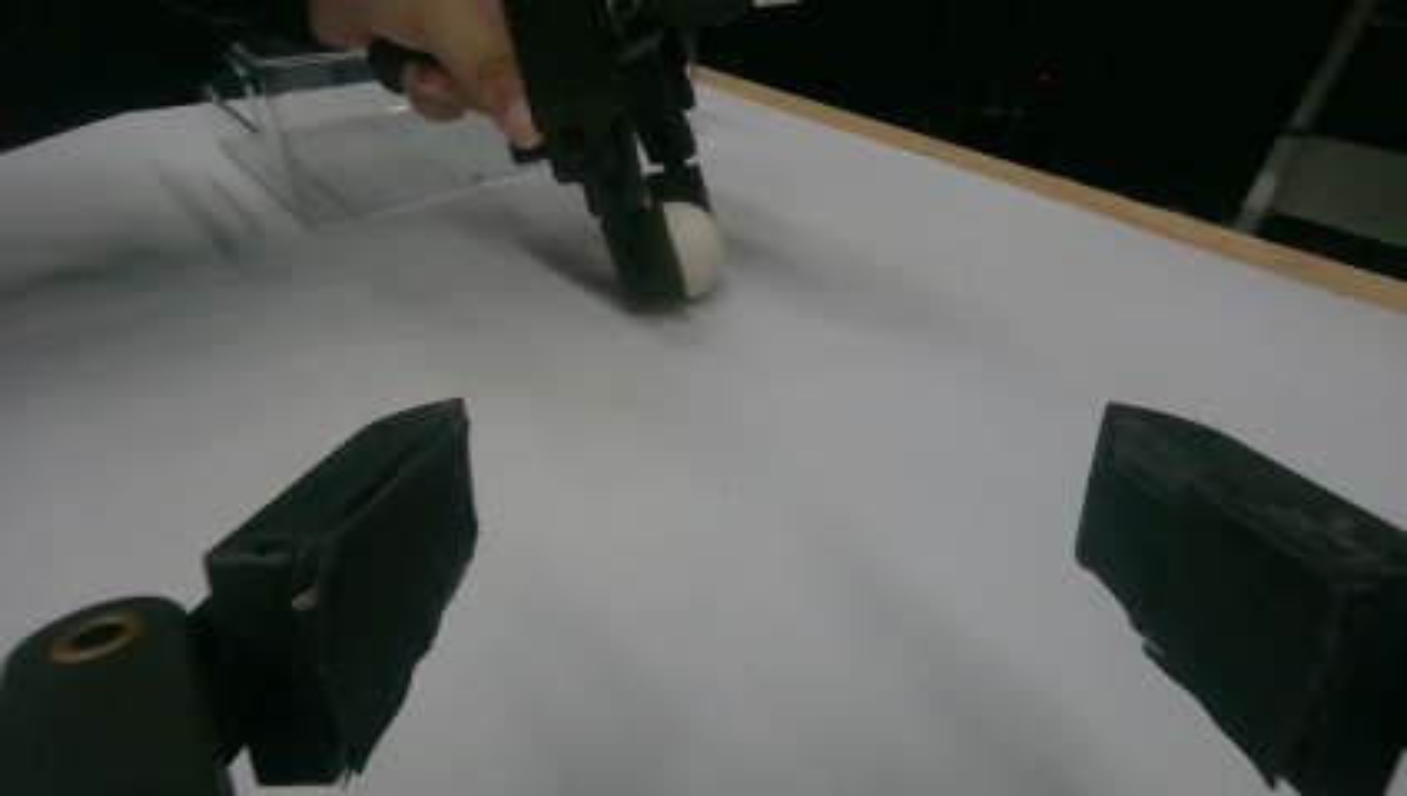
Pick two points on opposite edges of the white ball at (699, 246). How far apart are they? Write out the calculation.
Actual span: about 3.4 cm
Edges: (687, 204), (711, 287)
Span in the image = sqrt((711 - 687)^2 + (287 - 204)^2) = 86 px
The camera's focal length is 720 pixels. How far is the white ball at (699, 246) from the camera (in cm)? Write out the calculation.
Depth = focal length * actual span / span in the image = 720 * 3.4 / 86 = 28.5 cm
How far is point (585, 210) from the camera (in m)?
0.375
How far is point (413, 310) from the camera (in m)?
0.294
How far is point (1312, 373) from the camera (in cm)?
27.8
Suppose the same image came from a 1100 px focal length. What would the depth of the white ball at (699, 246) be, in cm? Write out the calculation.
Depth = focal length * actual span / span in the image = 1100 * 3.4 / 86 = 43.5 cm
